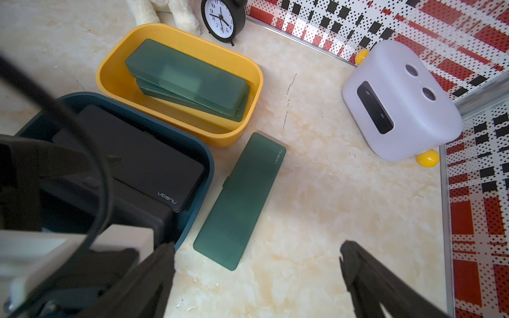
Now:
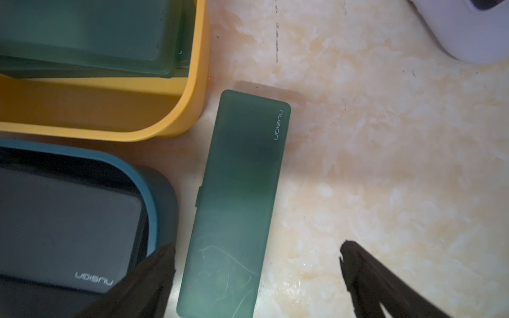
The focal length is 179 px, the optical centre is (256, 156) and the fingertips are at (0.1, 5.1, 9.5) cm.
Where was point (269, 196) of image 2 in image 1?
[263, 196]
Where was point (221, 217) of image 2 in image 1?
[234, 198]
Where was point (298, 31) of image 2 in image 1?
[297, 117]
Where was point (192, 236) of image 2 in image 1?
[215, 203]
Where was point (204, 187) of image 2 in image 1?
[230, 177]
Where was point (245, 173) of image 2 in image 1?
[254, 177]
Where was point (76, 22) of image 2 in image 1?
[200, 83]
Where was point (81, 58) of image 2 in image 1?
[195, 98]
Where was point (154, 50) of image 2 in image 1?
[231, 105]
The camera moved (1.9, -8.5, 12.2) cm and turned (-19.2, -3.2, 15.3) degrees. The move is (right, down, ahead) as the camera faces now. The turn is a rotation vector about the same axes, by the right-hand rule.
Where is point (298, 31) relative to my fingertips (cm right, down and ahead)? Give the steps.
In image 1: (297, 117)
Lens distortion: small
Corrected for the turn = (297, 117) rotated by (19.2, 3.2, -15.3) degrees = (292, 33)
Disparity in x = 292 - 298 = -6 px, too small to triangulate
Depth ≈ 20.2 cm
Right of the camera ≈ 4.8 cm
Down from the camera ≈ -13.2 cm
From the fingertips = (right, down, depth) - fingertips = (4.8, -13.2, 20.2) - (0.1, 5.1, 9.5) = (4.7, -18.3, 10.7) cm
Between the fingers? no
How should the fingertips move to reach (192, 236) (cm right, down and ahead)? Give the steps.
In image 1: (215, 203)
Lens distortion: small
Corrected for the turn = (215, 203) rotated by (19.2, 3.2, -15.3) degrees = (232, 150)
Disparity in y = 150 - 236 = -86 px
Pixels from centre = 150 - 156 = -6 px
Depth = (focal length × move down - pixels from centre × move ahead) / disparity = (179 × (-8.5) - (-6) × 12.2) / (-86) = (-1521.5 - (-73.2)) / (-86) = -1448.3 / (-86) = 16.8 cm
Right of the camera ≈ -6.0 cm
Down from the camera ≈ 7.1 cm
From the fingertips = (right, down, depth) - fingertips = (-6.0, 7.1, 16.8) - (0.1, 5.1, 9.5) = (-6.1, 2.0, 7.3) cm
Between the fingers? no
